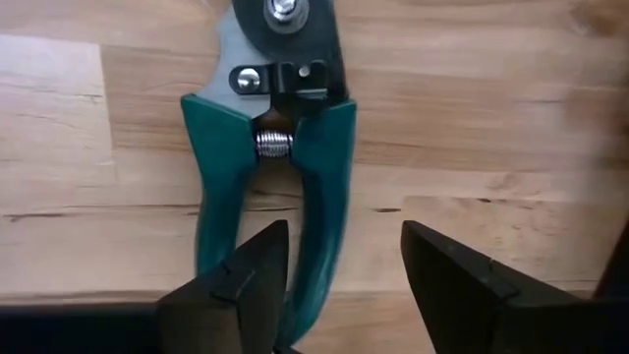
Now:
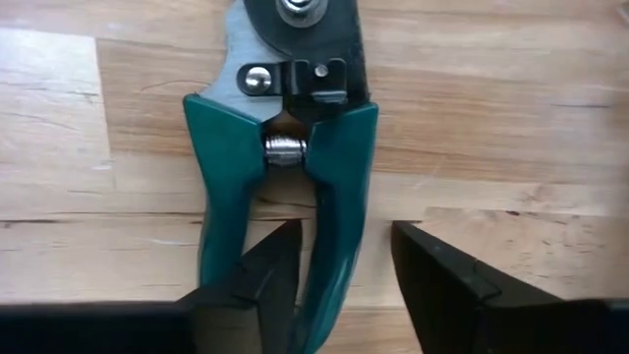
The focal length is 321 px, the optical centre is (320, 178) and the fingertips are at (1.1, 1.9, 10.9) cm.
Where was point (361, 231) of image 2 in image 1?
[345, 220]
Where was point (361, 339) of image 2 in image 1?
[349, 323]
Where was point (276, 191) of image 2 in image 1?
[267, 182]
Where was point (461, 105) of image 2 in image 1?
[431, 102]
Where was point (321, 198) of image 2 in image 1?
[308, 188]
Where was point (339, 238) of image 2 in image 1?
[325, 227]
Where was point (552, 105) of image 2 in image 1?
[513, 101]
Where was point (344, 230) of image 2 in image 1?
[329, 219]
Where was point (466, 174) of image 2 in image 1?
[439, 165]
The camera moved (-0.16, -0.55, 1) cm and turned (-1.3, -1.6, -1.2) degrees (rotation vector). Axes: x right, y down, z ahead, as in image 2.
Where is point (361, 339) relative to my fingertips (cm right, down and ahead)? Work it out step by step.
Same point in image 1: (349, 323)
Lens distortion: small
With the camera's turn undone = (349, 323) rotated by (1.3, 1.6, 1.2) degrees = (355, 315)
Disparity in y = 315 - 339 = -24 px
Pixels from centre = 315 - 178 = 137 px
Depth = (focal length * move down - pixels from centre * move ahead) / disparity = (321 * (-0.55) - 137 * 1) / (-24) = (-176.55 - 137) / (-24) = -313.55 / (-24) = 13.1 cm
Right of the camera = (x - centre x) * depth / focal length = (361 - 320) * 13.1 / 321 = 1.7 cm
Down from the camera = (y - centre y) * depth / focal length = (339 - 178) * 13.1 / 321 = 6.6 cm
From the fingertips = (right, down, depth) - fingertips = (1.7, 6.6, 13.1) - (1.1, 1.9, 10.9) = (0.6, 4.7, 2.2) cm
Between the fingers? no
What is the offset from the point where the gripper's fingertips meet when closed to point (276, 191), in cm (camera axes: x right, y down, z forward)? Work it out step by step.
Same point in image 1: (267, 182)
Lens distortion: small
With the camera's turn undone = (267, 182) rotated by (1.3, 1.6, 1.2) degrees = (276, 174)
Disparity in y = 174 - 191 = -17 px
Pixels from centre = 174 - 178 = -4 px
Depth = (focal length * move down - pixels from centre * move ahead) / disparity = (321 * (-0.55) - (-4) * 1) / (-17) = (-176.55 - (-4)) / (-17) = -172.55 / (-17) = 10.2 cm
Right of the camera = (x - centre x) * depth / focal length = (276 - 320) * 10.2 / 321 = -1.4 cm
Down from the camera = (y - centre y) * depth / focal length = (191 - 178) * 10.2 / 321 = 0.4 cm
From the fingertips = (right, down, depth) - fingertips = (-1.4, 0.4, 10.2) - (1.1, 1.9, 10.9) = (-2.5, -1.5, -0.7) cm
Between the fingers? maybe
